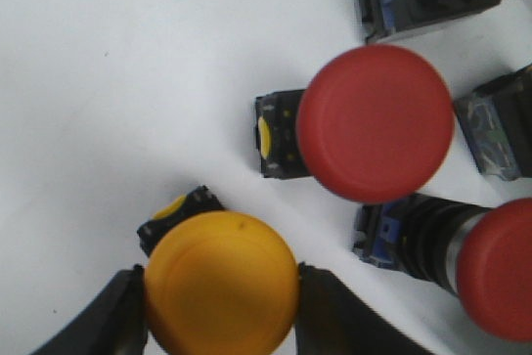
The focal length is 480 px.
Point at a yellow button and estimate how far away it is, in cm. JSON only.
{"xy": [223, 290], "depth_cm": 11.3}
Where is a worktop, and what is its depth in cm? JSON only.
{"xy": [34, 125], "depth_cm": 17.9}
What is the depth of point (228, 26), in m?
0.183
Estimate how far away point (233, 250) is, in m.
0.113
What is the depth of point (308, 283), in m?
0.117
